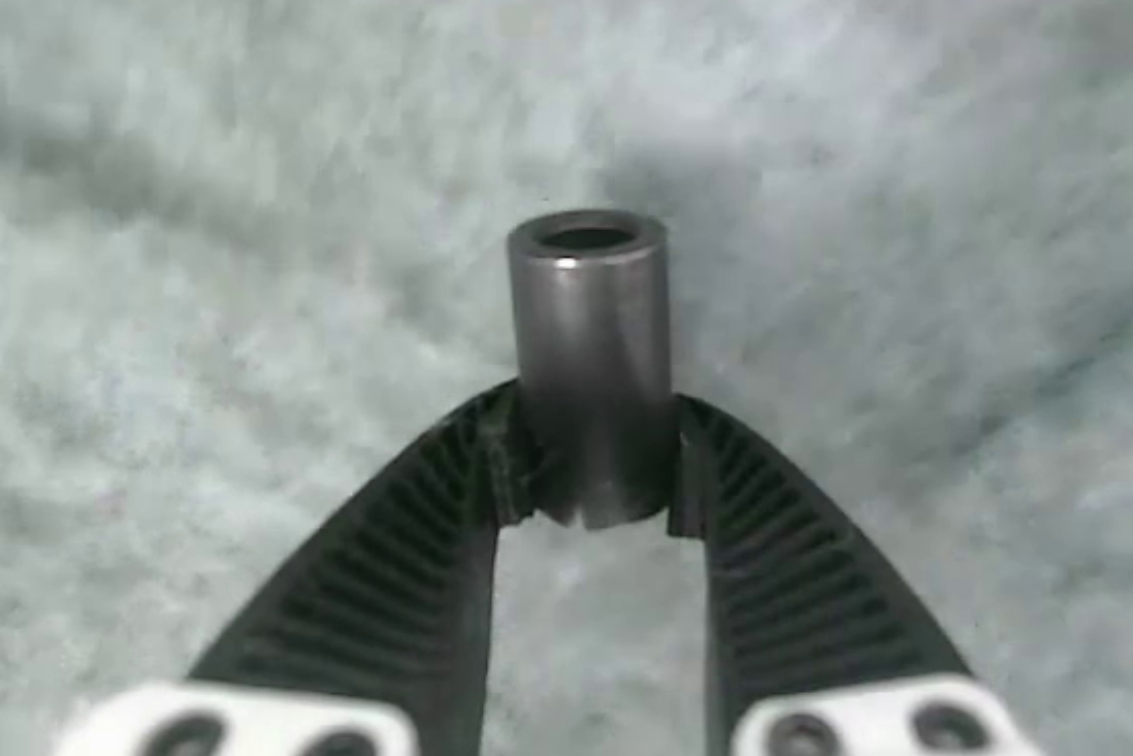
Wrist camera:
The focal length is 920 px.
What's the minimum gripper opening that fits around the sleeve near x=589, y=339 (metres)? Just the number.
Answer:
0.018
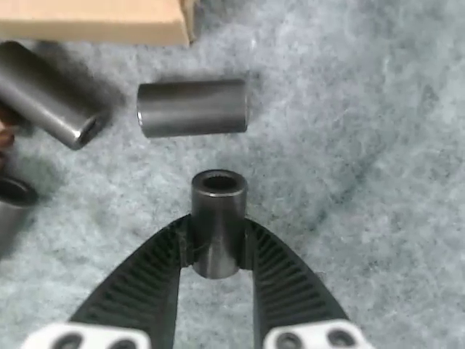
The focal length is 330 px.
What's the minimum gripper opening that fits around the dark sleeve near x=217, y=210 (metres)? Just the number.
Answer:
0.018
